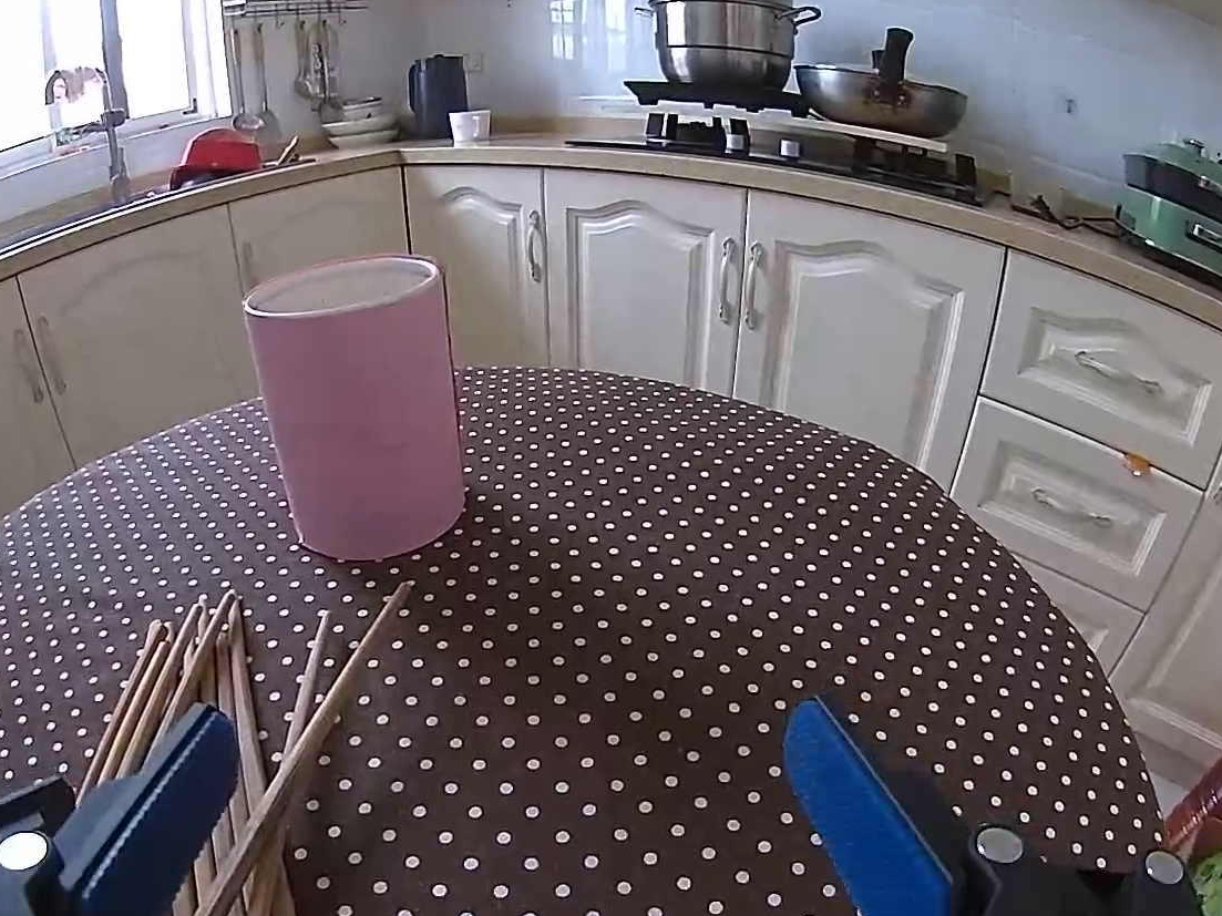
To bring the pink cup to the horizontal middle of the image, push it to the right.
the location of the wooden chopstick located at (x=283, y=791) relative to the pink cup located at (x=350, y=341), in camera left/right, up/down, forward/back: 0.7 centimetres left, 14.0 centimetres down and 6.0 centimetres back
